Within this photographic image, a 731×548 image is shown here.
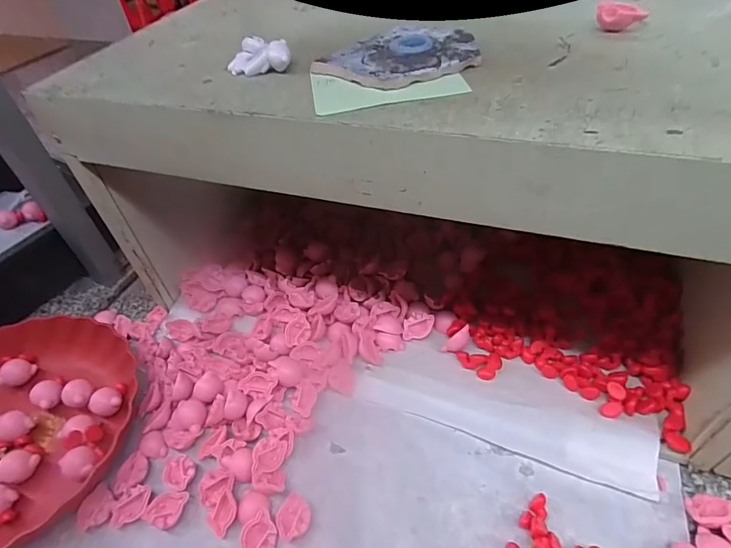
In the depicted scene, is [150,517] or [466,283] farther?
[466,283]

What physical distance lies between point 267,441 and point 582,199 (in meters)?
0.328

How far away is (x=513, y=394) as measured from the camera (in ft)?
1.400

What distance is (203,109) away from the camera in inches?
11.62

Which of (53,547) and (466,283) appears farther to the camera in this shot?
(466,283)

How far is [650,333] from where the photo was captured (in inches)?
17.74

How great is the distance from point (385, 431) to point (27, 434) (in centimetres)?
36.5

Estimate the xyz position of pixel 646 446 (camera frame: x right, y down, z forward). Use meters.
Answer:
(0.243, 0.150, 0.381)

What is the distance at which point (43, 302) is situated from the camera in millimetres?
579

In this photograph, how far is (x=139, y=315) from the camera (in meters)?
0.561

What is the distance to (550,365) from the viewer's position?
0.432 m

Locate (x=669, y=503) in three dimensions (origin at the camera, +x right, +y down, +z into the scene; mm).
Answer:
(252, 191, 366)

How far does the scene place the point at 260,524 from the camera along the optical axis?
1.170ft

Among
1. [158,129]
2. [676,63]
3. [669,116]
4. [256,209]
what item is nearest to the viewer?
[669,116]

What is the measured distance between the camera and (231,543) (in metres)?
0.360

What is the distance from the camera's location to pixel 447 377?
0.445 m

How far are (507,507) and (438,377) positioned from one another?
0.127 meters

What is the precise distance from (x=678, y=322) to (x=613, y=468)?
0.172 m

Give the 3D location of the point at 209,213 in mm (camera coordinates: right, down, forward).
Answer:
(-198, -77, 544)

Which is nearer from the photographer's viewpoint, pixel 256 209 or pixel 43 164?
pixel 43 164

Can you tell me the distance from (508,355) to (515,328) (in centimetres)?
3.3

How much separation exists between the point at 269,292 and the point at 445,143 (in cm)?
32.5

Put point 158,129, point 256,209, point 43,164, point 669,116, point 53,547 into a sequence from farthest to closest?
point 256,209 → point 43,164 → point 53,547 → point 158,129 → point 669,116
